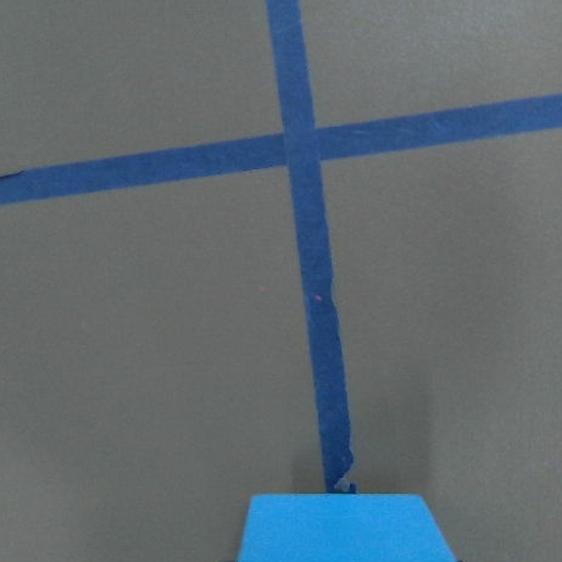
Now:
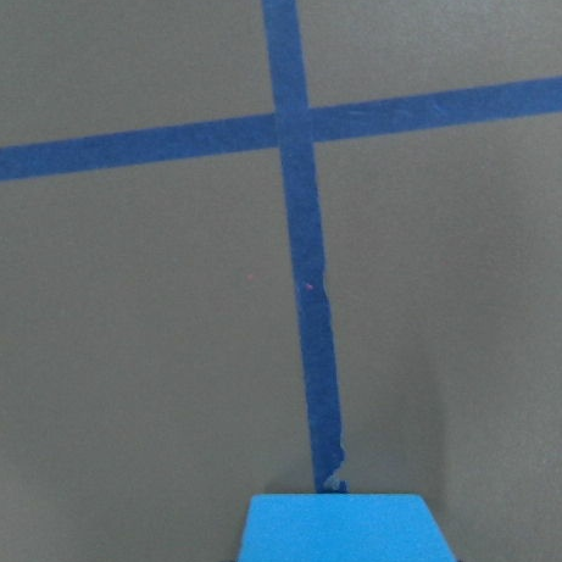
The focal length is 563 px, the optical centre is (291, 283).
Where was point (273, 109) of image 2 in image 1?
[281, 129]
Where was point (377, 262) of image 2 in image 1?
[382, 274]
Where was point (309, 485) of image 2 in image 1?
[319, 486]
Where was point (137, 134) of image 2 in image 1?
[152, 155]
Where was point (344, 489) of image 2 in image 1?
[353, 490]
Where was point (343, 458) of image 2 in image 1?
[352, 462]
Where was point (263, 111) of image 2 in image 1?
[272, 132]
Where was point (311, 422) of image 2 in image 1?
[321, 427]
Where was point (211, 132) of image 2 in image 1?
[223, 152]
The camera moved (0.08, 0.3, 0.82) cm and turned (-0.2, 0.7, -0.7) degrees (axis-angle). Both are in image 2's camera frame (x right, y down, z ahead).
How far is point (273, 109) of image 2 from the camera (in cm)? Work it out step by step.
Same point in image 1: (281, 129)
Lens distortion: small
Without the rotation = (281, 129) rotated by (0.2, -0.7, 0.7) degrees = (276, 127)
Parallax in y = 127 - 109 = 18 px
Pixels from centre = 127 - 283 = -156 px
Depth = (focal length × move down - pixels from centre × move ahead) / parallax = (563 × 0.3 - (-156) × 0.82) / 18 = (168.9 - (-127.92)) / 18 = 296.82 / 18 = 16.5 cm
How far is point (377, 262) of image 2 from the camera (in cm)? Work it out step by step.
Same point in image 1: (382, 274)
Lens distortion: small
Without the rotation = (382, 274) rotated by (0.2, -0.7, 0.7) degrees = (375, 273)
Parallax in y = 273 - 262 = 11 px
Pixels from centre = 273 - 283 = -10 px
Depth = (focal length × move down - pixels from centre × move ahead) / parallax = (563 × 0.3 - (-10) × 0.82) / 11 = (168.9 - (-8.2)) / 11 = 177.1 / 11 = 16.1 cm
